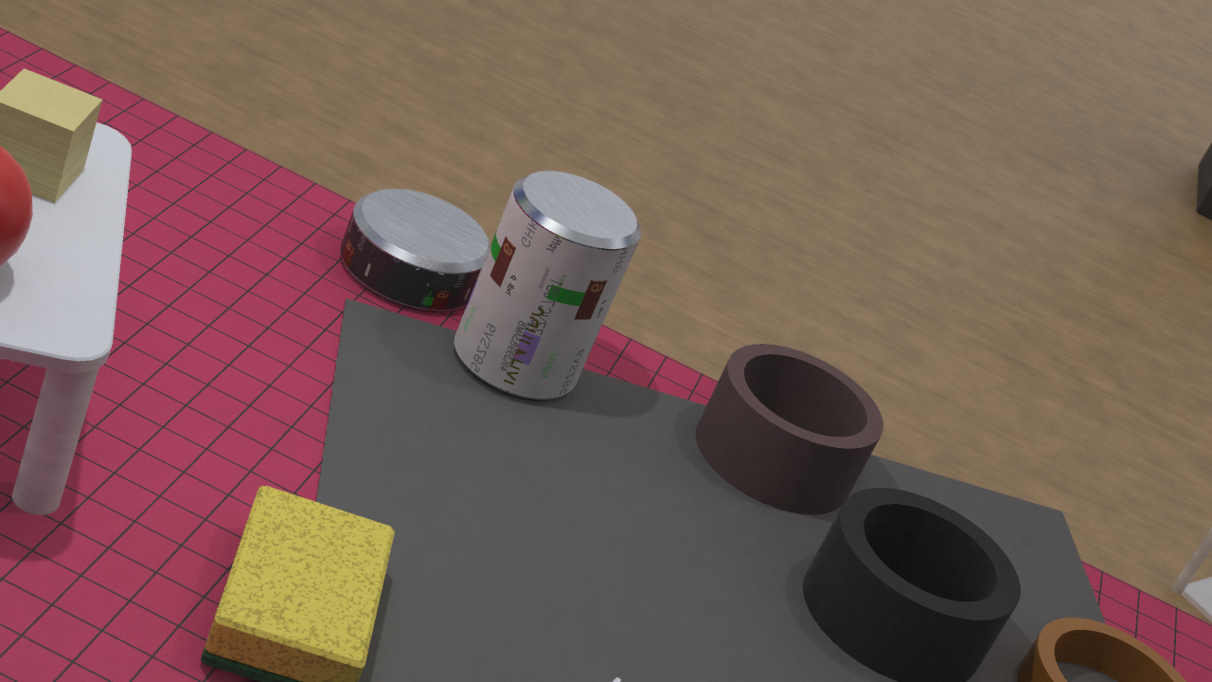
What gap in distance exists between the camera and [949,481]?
119.9cm

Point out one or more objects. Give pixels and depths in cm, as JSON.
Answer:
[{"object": "sponge", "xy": [300, 593], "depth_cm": 85.6}, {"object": "can", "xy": [546, 285], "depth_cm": 105.8}]

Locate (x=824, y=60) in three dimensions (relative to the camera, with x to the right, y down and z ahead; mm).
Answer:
(403, -518, 3651)

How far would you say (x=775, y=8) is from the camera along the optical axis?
149.08 inches

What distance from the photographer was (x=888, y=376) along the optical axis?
106.35 inches

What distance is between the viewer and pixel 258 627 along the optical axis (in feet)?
2.718

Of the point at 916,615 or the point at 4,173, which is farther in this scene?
the point at 916,615

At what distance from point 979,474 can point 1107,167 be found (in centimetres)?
135.0

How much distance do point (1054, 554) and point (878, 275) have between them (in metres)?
1.807

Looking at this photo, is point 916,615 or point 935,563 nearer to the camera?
point 916,615

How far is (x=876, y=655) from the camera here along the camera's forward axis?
3.300 feet

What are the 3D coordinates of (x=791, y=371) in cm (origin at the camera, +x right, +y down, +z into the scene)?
(10.8, 1.8, 115.8)

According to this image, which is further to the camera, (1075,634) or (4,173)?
(1075,634)

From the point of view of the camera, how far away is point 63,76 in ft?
3.993

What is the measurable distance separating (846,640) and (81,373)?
410 millimetres

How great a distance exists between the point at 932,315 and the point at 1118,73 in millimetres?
1580

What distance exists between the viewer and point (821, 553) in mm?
1036

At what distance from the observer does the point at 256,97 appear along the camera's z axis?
270.0 centimetres
